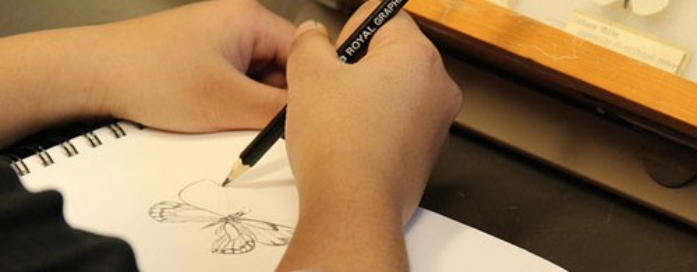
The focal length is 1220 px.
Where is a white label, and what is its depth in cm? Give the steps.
Pixel: (627, 42)
Edge pixels: (568, 21), (685, 63)
Apparent size = sqrt((685 - 568)^2 + (63 - 21)^2) = 124 px
Actual size: about 7.5 cm
Distance = focal length * actual size / apparent size = 1220 * 7.5 / 124 = 73.8 cm
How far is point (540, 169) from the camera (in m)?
0.832
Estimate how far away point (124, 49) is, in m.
0.762
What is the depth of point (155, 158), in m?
0.735
